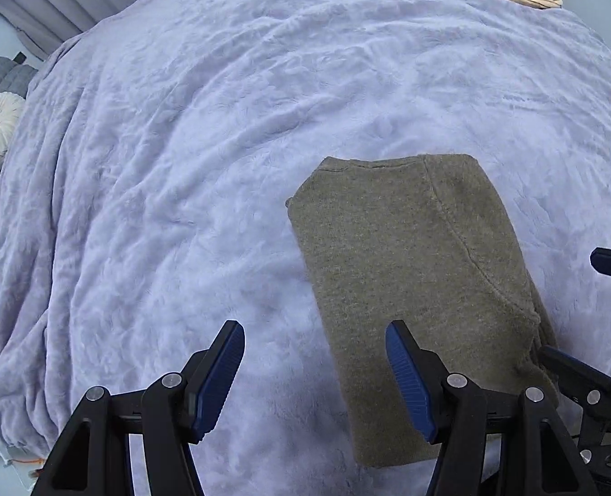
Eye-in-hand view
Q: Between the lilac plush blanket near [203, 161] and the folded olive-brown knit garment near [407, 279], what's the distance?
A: 11.3 in
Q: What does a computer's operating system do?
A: It manages the computer's hardware and lets other programs run on it.
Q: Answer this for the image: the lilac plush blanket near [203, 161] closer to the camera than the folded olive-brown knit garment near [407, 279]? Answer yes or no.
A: no
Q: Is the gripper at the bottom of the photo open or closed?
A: It is open
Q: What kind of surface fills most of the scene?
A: A soft, pale lilac blanket
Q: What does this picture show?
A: Black robotic gripper fingers with blue pads reach over a folded olive-brown knit garment lying on a soft pale lilac blanket.
